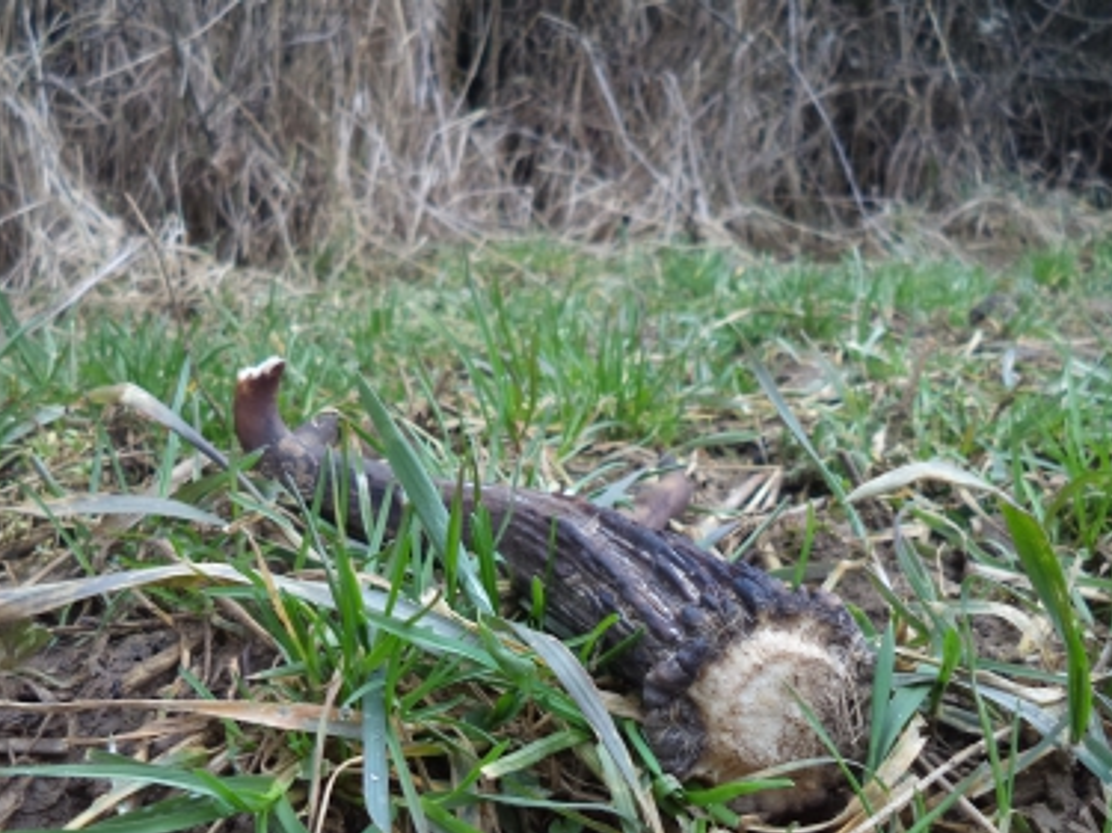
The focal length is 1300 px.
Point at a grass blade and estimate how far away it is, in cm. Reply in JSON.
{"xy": [1057, 609], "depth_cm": 39.5}
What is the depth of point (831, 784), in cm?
38.9
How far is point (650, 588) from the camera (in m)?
0.412
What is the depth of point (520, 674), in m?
0.390
